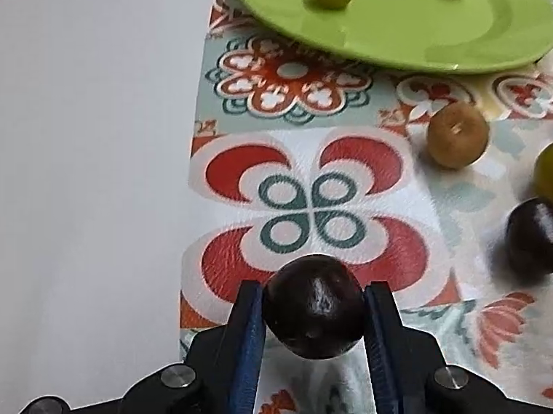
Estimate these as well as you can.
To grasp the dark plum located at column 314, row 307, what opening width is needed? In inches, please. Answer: 1.0 in.
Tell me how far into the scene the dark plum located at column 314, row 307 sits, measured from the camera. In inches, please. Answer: 4.2 in.
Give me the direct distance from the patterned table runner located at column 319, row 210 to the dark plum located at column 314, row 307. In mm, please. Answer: 71 mm.
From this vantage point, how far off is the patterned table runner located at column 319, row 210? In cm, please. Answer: 17.5 cm.
